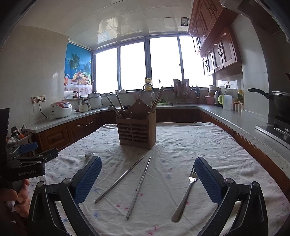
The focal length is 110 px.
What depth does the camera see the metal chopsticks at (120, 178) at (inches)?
10.0 inches
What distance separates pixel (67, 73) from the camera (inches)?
60.3 inches
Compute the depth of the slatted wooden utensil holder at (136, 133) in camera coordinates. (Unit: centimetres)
41.9 centimetres
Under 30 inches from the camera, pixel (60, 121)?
No
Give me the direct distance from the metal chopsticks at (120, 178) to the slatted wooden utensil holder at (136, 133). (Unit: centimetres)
19.7 centimetres
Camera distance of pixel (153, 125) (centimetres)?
42.0 centimetres
